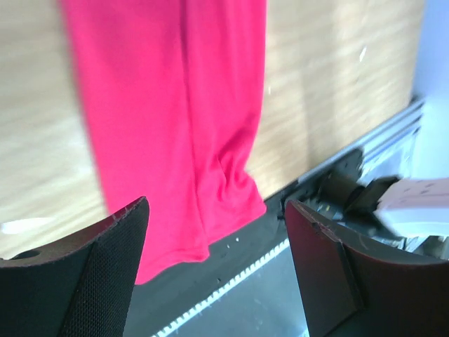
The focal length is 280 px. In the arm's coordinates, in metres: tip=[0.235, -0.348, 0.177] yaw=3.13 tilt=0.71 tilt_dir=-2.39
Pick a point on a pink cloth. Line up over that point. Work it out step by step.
Pink cloth: pixel (170, 69)
Going straight down, the gripper lands at: (133, 133)
Error right in the image ≈ 0.043 m
Error up in the image ≈ 0.060 m
Image right, in the arm's axes = (cos(yaw), sin(yaw)) = (cos(3.13), sin(3.13)) = (-1.000, 0.012)
Image up, in the arm's axes = (-sin(yaw), cos(yaw)) = (-0.012, -1.000)
Move = error right × image right + error up × image up = 0.043 × (-1.000, 0.012) + 0.060 × (-0.012, -1.000) = (-0.044, -0.059) m
New position = tip + move = (0.235, -0.348) + (-0.044, -0.059) = (0.191, -0.407) m
Length of the move = √((-0.044)² + (-0.059)²) = 0.074 m
Lined up before the move (within 0.02 m)? 0.074 ≥ 0.02, so no
